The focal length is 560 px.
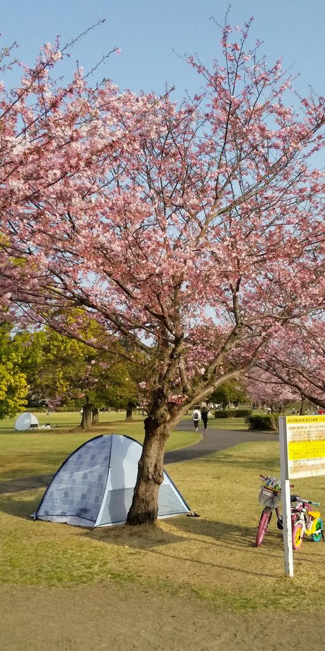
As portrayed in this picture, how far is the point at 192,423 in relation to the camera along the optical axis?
61.7m

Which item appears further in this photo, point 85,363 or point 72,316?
point 85,363

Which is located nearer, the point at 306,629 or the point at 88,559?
the point at 306,629

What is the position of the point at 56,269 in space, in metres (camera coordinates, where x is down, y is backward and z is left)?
(-0.99, -9.77, 1.87)

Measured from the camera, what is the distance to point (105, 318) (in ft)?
40.1

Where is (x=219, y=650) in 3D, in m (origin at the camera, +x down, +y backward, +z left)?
(2.98, -5.10, -0.52)

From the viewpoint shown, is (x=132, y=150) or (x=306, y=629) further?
(x=132, y=150)

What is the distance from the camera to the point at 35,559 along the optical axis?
8336 mm

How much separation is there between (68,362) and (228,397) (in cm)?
4261

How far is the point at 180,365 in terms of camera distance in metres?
10.8

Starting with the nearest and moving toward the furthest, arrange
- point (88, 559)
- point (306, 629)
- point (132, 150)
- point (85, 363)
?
point (306, 629) < point (88, 559) < point (132, 150) < point (85, 363)

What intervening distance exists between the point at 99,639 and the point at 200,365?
37.0ft

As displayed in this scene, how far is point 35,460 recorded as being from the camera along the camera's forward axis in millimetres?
23750

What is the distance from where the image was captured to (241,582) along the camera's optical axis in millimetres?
7219

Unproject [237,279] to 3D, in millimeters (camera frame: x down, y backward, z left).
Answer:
(-874, -10555, -1429)

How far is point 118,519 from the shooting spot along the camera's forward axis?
10.7m

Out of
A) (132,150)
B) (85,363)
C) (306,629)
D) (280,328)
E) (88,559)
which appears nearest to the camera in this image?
(306,629)

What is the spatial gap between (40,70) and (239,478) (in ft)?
45.1

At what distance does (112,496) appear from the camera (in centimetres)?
1080

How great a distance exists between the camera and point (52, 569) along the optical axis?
776cm

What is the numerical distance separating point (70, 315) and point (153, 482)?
13.8ft

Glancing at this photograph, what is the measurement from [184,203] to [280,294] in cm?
419

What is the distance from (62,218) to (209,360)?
822cm
